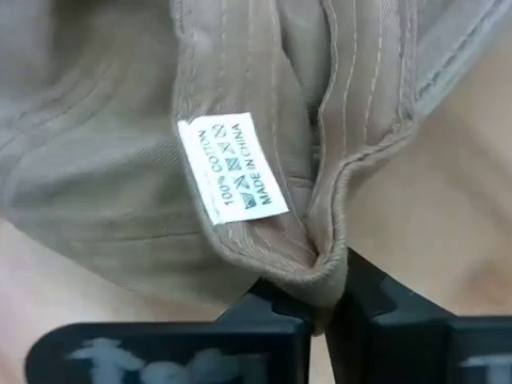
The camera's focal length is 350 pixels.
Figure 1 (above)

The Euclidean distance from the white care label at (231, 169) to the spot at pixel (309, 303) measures 4.0 cm.
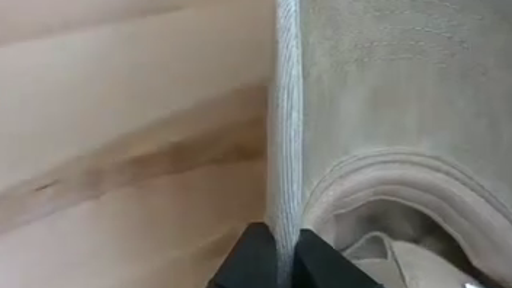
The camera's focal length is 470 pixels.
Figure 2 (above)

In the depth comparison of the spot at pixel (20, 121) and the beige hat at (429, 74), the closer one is the spot at pixel (20, 121).
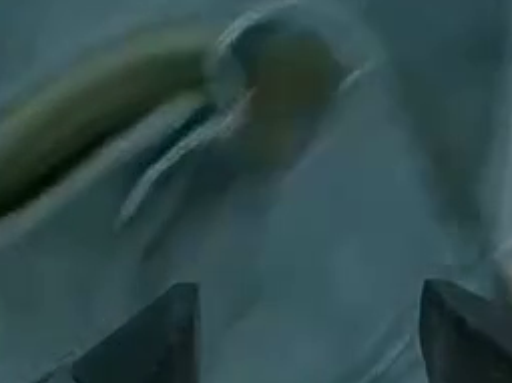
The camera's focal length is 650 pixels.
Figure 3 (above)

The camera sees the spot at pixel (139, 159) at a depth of 22.5 cm.
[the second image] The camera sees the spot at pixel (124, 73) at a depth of 15.4 cm.
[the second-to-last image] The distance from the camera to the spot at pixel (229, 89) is 17.7 cm.
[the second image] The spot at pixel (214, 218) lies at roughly 18.4 cm from the camera.
